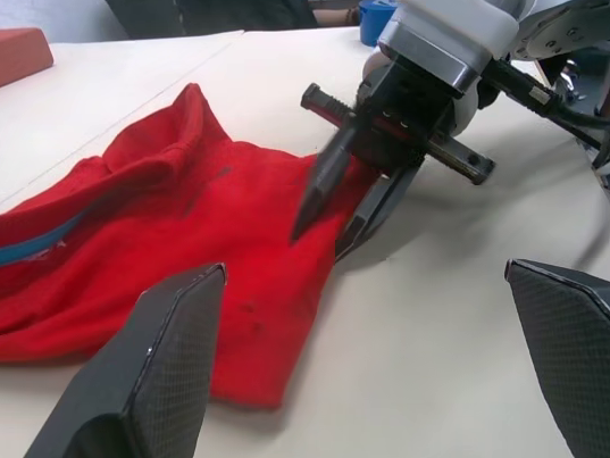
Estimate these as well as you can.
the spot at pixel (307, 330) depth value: 18 centimetres
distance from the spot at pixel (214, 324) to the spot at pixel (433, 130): 16 centimetres
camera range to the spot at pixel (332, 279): 21 centimetres
